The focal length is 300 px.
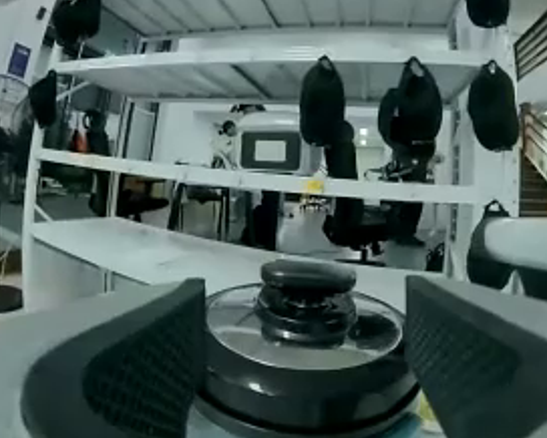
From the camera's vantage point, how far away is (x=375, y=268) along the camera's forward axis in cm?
142.6

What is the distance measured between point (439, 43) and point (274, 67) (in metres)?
1.00

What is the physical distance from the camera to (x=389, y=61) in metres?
0.79

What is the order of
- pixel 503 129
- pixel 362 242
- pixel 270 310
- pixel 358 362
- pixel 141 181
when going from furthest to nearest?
1. pixel 141 181
2. pixel 362 242
3. pixel 503 129
4. pixel 270 310
5. pixel 358 362

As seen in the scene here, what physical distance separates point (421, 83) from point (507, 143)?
12.34 inches

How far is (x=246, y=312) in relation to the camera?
34.0 cm

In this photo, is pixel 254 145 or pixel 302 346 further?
pixel 254 145

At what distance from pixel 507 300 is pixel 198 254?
4.676ft

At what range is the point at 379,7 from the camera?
3.705 ft

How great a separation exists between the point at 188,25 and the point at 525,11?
5.29 meters

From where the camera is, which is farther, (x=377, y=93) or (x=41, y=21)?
(x=41, y=21)

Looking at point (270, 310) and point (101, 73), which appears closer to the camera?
point (270, 310)

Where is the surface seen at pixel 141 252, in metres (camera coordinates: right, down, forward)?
(-0.568, 0.159, 1.329)

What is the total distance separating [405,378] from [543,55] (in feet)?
19.56

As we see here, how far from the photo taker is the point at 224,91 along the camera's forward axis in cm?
147.0

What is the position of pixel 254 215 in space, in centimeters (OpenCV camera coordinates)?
(-16.3, -2.3, 263.6)

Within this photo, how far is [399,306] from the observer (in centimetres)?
98.8

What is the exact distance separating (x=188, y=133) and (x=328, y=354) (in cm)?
678.7

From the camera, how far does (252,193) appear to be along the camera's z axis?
2.56 m

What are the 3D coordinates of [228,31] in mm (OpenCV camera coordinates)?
(-302, -1099, 1579)

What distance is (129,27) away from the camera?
1618 mm

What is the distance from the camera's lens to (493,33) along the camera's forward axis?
691 mm

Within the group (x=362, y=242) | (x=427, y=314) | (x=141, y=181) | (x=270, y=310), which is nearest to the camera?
(x=427, y=314)
